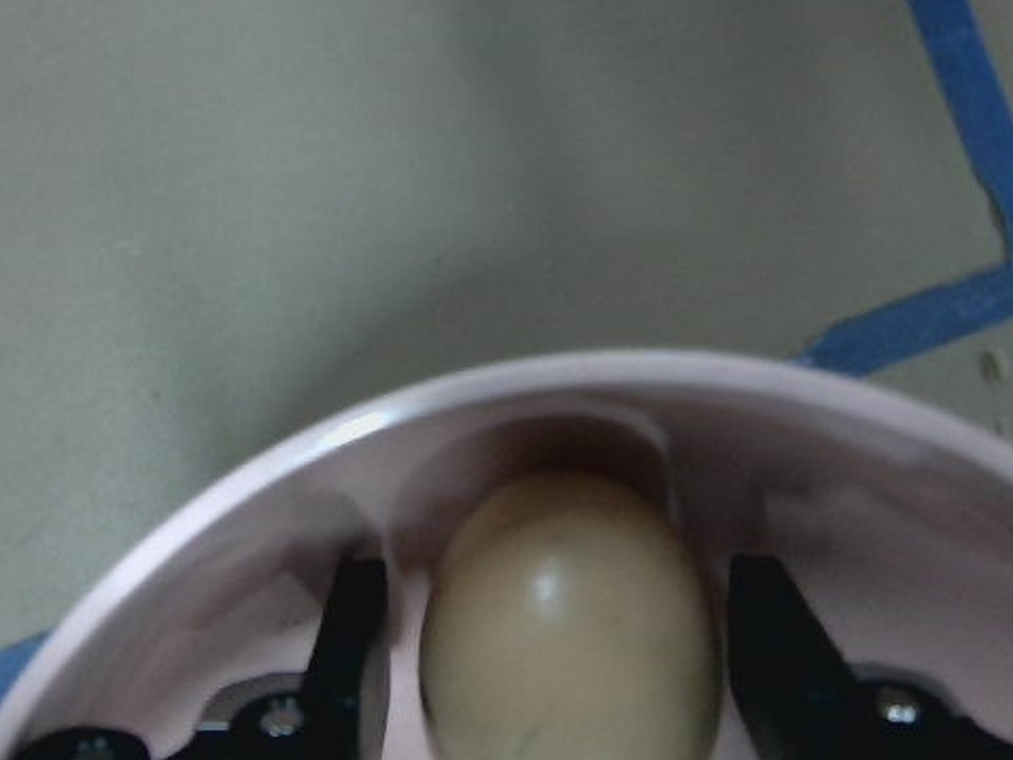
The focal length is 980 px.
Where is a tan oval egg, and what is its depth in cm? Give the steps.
Pixel: (570, 659)
Opposite edges: (425, 622), (712, 622)
Apparent span = 712 - 425 = 287 px
Actual span ~ 4.2 cm
Depth = focal length * actual span / apparent span = 980 * 4.2 / 287 = 14.3 cm
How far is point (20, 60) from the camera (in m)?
0.167
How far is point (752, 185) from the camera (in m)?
0.170
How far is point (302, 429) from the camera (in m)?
0.167
